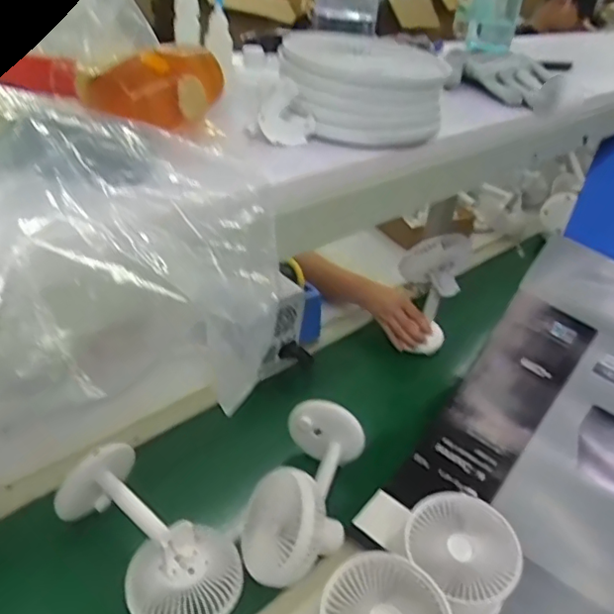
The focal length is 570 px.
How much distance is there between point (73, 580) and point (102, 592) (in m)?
0.04

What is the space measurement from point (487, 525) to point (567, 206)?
979 mm

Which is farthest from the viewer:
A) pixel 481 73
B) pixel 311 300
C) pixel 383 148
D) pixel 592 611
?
pixel 311 300

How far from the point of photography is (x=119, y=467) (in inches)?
27.87

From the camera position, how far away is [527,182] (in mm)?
1713

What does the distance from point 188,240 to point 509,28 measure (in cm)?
78.8

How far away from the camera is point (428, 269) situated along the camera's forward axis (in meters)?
1.00

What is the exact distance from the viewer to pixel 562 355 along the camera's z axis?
84.1cm

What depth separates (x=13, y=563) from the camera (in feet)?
2.58

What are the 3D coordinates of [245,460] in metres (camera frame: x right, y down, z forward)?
(-0.110, 0.272, 1.004)

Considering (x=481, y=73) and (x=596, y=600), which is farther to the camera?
(x=596, y=600)

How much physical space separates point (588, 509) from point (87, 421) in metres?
0.69

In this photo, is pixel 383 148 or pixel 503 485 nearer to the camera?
pixel 383 148

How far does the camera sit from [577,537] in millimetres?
726

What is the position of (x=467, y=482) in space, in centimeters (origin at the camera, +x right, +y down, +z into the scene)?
(23.7, 25.9, 83.4)

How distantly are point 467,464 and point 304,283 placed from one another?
41.4 centimetres

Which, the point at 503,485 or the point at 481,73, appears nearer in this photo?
the point at 481,73

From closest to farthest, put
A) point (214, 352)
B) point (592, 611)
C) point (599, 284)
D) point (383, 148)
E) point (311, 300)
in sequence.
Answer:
1. point (214, 352)
2. point (383, 148)
3. point (592, 611)
4. point (599, 284)
5. point (311, 300)

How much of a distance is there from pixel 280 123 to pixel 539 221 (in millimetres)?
1194

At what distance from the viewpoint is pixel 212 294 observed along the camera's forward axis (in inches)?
12.37

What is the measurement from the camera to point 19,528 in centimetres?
79.3

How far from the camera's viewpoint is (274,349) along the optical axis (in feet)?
3.23

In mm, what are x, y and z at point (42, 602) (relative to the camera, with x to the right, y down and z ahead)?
(-371, 414, 791)
